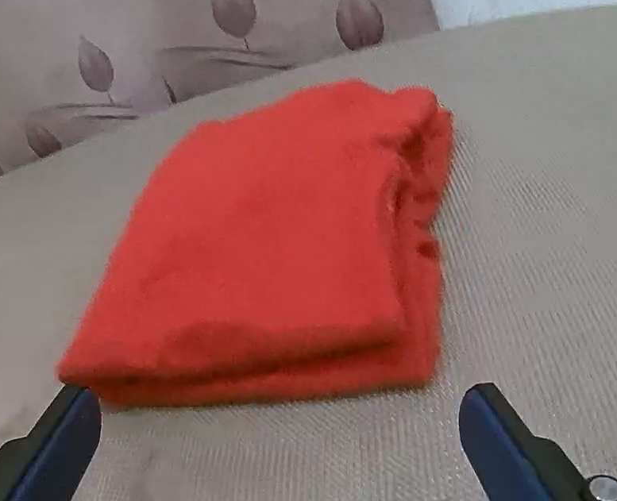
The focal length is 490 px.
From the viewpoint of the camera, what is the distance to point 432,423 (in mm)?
180

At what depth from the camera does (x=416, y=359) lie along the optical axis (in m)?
0.191

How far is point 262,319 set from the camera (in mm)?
197

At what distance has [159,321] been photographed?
215mm

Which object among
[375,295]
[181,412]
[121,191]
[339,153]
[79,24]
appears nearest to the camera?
[375,295]

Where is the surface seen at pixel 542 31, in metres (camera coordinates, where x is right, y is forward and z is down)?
(0.260, 0.450, -0.238)

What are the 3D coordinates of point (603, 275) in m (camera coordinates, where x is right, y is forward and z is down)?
(0.142, 0.203, 0.012)

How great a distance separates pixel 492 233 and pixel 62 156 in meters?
0.606

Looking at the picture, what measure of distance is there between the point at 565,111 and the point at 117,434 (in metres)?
0.366

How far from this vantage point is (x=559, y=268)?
0.710 ft

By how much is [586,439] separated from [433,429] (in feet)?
0.202

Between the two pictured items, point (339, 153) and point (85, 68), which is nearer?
point (339, 153)

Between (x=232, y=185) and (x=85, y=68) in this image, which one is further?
(x=85, y=68)

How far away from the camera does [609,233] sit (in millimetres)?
219

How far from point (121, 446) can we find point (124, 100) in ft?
1.830

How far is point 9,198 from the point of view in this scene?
1.901 feet

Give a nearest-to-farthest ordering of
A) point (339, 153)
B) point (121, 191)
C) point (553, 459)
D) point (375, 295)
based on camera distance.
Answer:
point (553, 459) → point (375, 295) → point (339, 153) → point (121, 191)

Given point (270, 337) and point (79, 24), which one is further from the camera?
point (79, 24)

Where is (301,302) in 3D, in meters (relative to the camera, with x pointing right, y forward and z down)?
(-0.003, 0.197, 0.021)

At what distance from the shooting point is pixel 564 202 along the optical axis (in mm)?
250

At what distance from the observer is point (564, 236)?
0.231 meters

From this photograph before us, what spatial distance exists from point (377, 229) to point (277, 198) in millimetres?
63

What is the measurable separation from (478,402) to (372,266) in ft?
0.347
